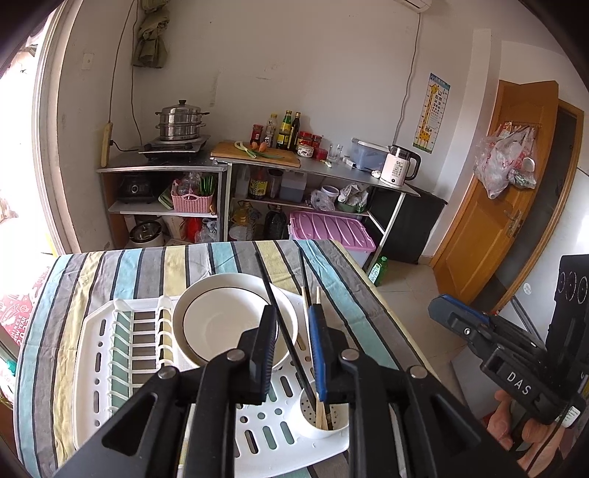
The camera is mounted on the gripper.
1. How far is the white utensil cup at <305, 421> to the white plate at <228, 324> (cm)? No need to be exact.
16 centimeters.
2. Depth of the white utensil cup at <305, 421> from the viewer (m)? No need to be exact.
0.18 meters.
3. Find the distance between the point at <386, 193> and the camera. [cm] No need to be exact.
147 centimeters.
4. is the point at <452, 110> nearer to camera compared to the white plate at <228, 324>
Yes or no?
No.
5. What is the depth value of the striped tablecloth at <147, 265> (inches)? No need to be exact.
15 inches.
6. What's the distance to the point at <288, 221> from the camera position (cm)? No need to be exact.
157 centimeters.
